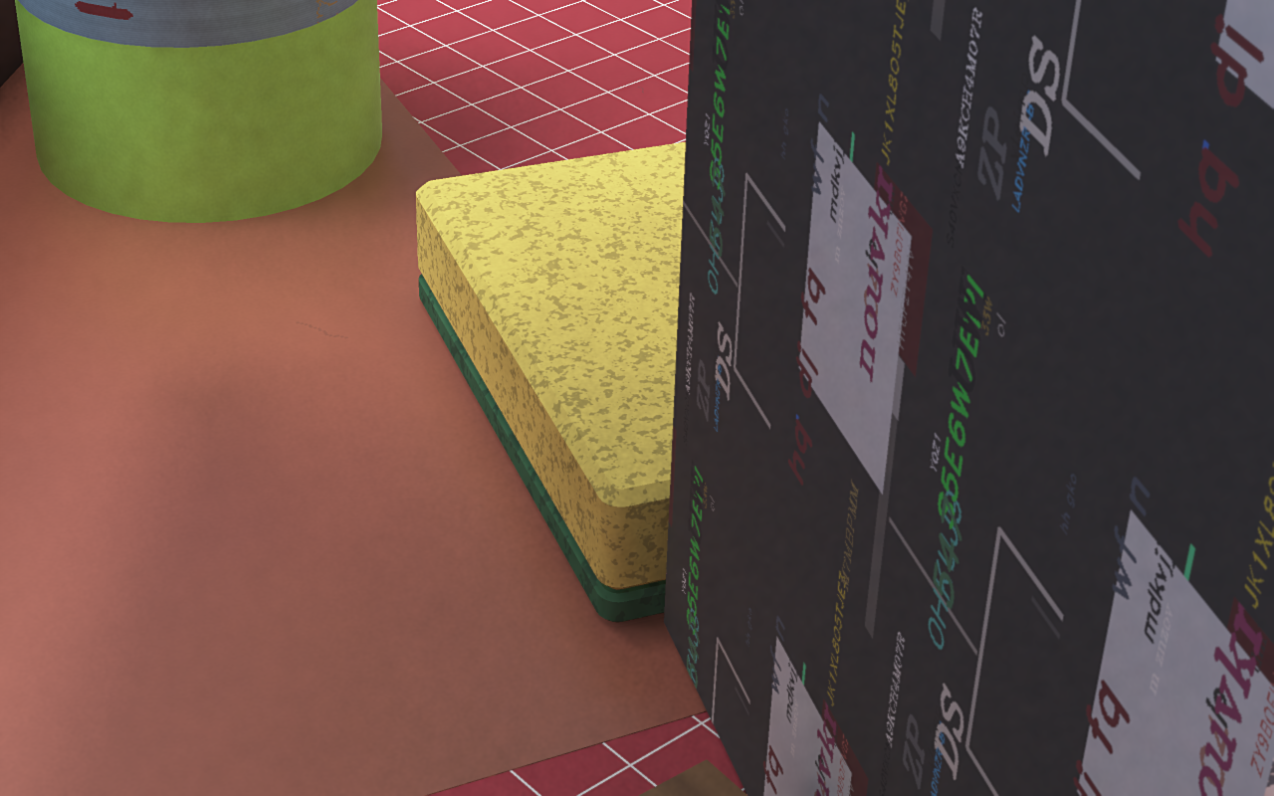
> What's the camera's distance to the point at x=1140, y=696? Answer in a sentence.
The camera is 20.1 cm from the point at x=1140, y=696.
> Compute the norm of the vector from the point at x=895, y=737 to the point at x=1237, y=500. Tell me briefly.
About 9.2 cm apart.
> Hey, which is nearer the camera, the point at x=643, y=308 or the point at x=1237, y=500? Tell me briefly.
Looks like the point at x=1237, y=500.
